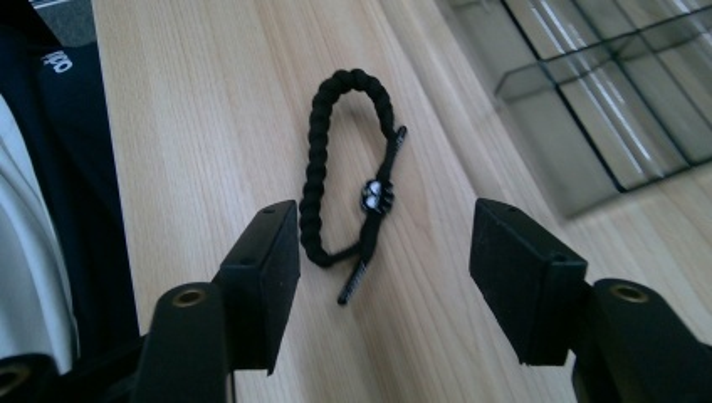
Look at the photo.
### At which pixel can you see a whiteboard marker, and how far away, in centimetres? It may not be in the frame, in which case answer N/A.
N/A

### Range to the surface at (224, 170)?
16.4 centimetres

### Does the surface at (465, 336) appear closer to the camera than the surface at (358, 165) in this picture? True or false?
true

